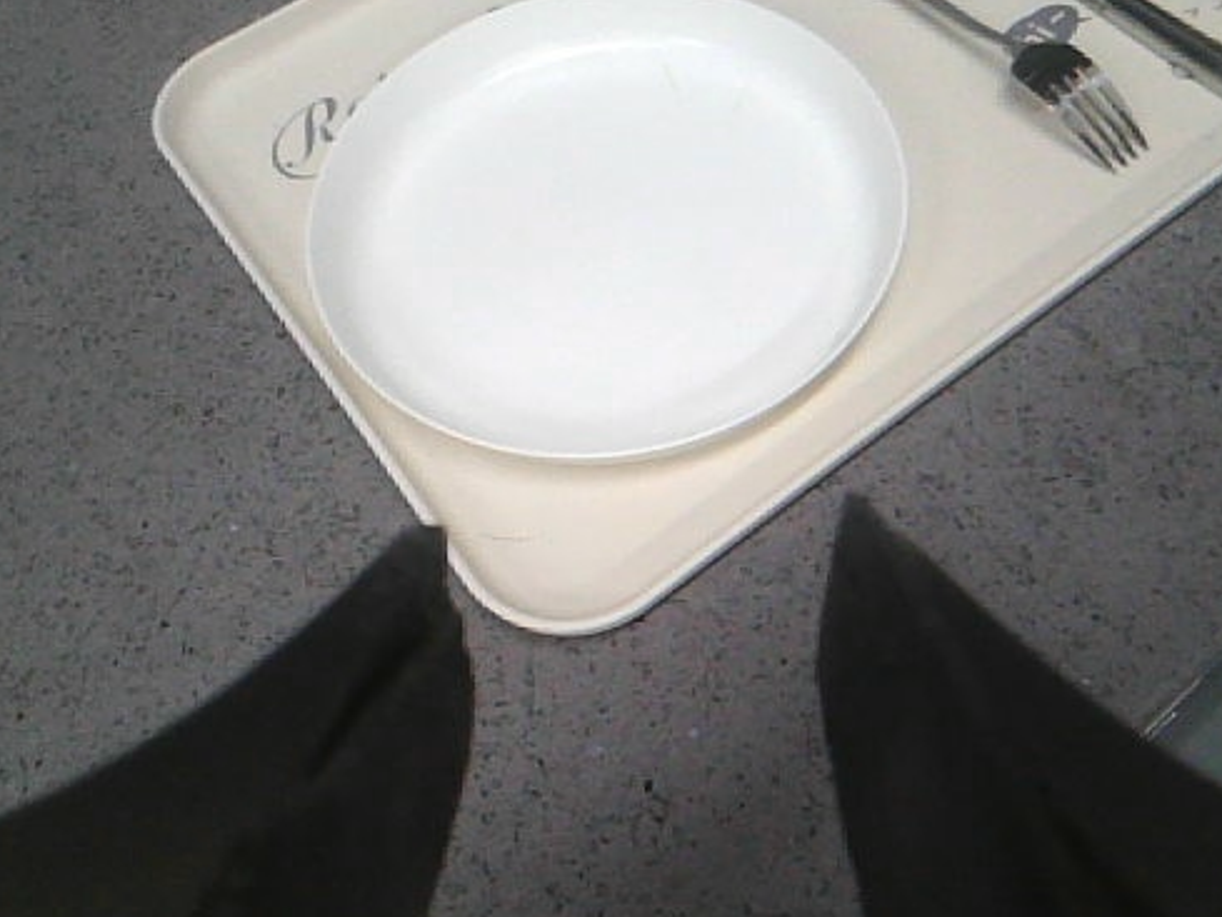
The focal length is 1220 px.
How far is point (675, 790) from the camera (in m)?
0.29
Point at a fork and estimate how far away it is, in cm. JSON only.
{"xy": [1055, 73], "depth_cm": 38.5}
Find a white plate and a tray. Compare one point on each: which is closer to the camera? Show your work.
White plate: at (611, 218), depth ~ 38.8 cm
Tray: at (566, 548), depth ~ 33.0 cm
Depths: 33.0 < 38.8
Closer: tray
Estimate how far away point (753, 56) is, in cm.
41.2
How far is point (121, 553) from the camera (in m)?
0.34
